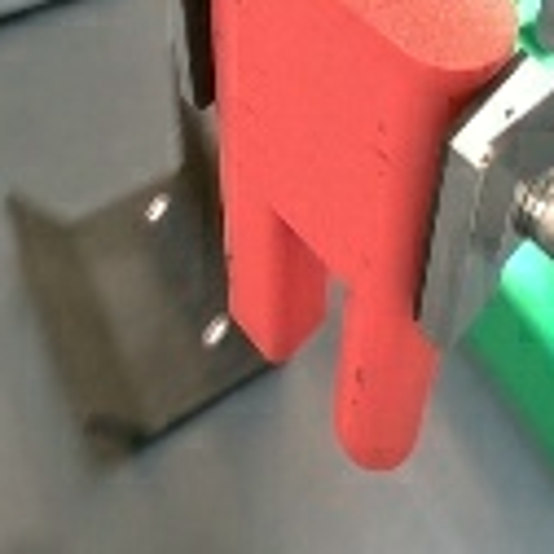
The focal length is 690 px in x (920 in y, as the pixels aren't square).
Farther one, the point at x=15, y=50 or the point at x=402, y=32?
the point at x=15, y=50

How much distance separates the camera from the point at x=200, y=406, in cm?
~33.7 centimeters

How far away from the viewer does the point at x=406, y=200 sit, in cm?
~11.8 centimeters

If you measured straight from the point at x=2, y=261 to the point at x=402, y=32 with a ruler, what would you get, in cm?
~33.5 centimeters

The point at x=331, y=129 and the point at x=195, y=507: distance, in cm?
~22.2 centimeters

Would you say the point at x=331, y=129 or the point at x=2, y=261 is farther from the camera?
the point at x=2, y=261

